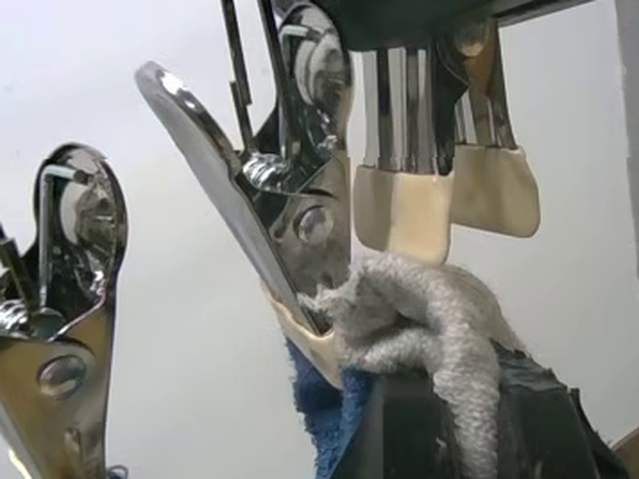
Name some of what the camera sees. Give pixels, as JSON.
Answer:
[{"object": "end clip", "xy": [441, 184]}]

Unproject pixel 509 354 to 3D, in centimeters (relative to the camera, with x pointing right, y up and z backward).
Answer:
(2.2, -1.4, -8.1)

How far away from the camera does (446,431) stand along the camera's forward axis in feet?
0.232

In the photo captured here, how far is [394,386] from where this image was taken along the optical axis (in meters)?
0.078

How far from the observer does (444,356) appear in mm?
79

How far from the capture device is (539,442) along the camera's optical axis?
0.066m

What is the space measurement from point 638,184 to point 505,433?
0.983m

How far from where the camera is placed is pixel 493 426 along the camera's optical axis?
0.072m

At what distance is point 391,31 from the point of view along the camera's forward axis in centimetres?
9.8

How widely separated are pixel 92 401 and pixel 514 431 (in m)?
0.064

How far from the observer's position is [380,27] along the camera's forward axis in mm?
98

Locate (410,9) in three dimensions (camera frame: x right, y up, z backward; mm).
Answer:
(11, 28, -87)

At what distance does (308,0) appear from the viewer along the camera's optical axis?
0.339ft
